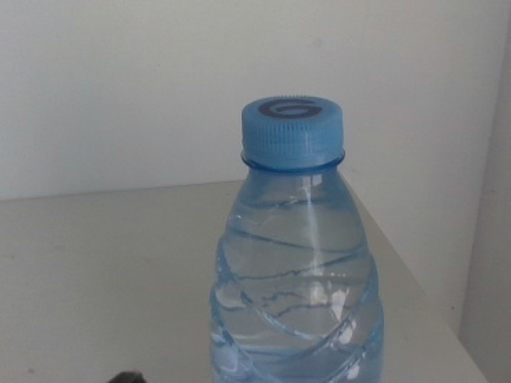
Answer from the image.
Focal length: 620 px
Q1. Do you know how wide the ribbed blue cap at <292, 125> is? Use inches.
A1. Approx. 1.1 inches

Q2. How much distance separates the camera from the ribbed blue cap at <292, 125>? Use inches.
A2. Approx. 6.9 inches

